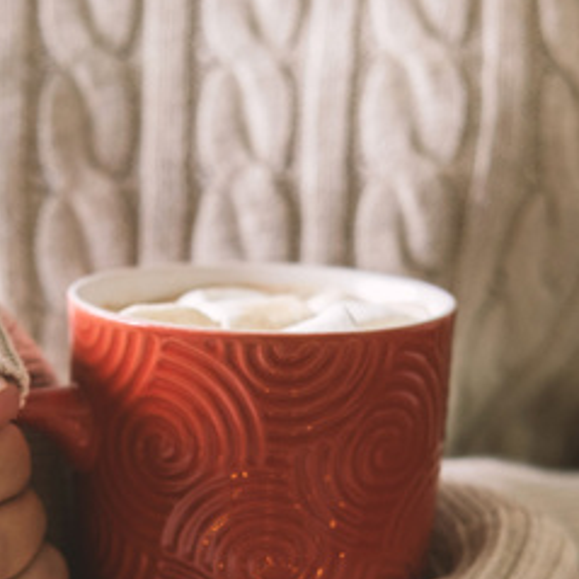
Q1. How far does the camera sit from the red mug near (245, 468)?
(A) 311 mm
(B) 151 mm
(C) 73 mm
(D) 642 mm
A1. A

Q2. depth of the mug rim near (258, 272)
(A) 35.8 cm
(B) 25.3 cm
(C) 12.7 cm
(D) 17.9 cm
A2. A

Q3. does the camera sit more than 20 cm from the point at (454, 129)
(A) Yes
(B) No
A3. A

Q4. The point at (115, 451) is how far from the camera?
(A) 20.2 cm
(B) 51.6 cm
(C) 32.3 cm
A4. C

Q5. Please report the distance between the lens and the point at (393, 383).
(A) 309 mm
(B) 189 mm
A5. A

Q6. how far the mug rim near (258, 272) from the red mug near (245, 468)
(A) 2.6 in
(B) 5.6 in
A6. A

